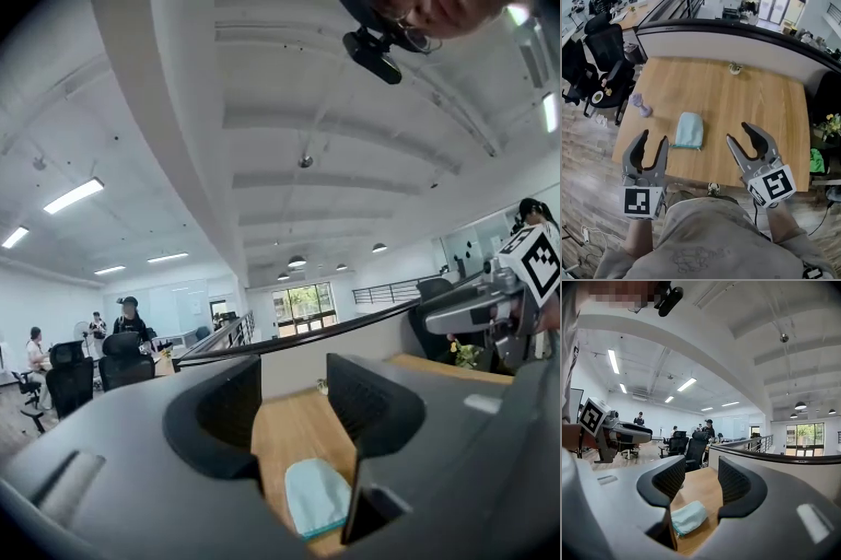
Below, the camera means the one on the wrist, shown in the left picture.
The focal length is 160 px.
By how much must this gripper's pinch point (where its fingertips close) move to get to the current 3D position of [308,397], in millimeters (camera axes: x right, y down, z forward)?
(105, 505, 566)

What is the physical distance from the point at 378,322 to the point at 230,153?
3222 mm

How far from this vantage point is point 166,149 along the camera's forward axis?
0.731 meters

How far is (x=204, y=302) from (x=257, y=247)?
2695 millimetres

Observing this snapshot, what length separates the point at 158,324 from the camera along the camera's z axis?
15.317 feet

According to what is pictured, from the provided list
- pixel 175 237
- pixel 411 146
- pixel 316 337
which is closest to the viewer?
pixel 316 337

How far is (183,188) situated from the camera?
1.098m

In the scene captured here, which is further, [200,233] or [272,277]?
[272,277]

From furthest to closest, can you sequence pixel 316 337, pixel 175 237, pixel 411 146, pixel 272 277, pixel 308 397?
pixel 272 277
pixel 175 237
pixel 411 146
pixel 316 337
pixel 308 397

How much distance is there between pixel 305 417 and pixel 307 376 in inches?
9.72

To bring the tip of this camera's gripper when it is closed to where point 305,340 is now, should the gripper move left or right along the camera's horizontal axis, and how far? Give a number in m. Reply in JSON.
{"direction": "right", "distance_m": 0.105}

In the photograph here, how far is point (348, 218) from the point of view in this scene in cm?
501.2

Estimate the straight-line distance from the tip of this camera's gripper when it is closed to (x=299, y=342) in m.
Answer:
0.756

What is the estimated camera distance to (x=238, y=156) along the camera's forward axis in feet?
8.266

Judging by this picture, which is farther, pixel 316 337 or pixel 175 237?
pixel 175 237

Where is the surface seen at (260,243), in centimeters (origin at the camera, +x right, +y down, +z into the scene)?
(-71.9, -135.4, 603.0)

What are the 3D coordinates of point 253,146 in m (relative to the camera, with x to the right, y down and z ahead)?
(-0.482, -2.245, 2.323)

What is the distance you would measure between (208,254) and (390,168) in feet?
19.700

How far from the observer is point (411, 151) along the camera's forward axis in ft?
7.329

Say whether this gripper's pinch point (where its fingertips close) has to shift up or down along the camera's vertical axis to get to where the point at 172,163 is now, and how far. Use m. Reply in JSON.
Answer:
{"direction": "up", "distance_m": 0.788}

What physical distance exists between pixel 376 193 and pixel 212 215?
4.647 metres

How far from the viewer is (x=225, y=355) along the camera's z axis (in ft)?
2.617

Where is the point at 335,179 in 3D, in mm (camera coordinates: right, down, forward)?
(1272, -2425, 3411)

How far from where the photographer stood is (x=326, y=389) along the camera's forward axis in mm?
661

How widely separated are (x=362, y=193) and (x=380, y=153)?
1.438 m

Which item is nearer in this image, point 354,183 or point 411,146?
point 411,146

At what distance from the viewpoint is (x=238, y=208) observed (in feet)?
13.171
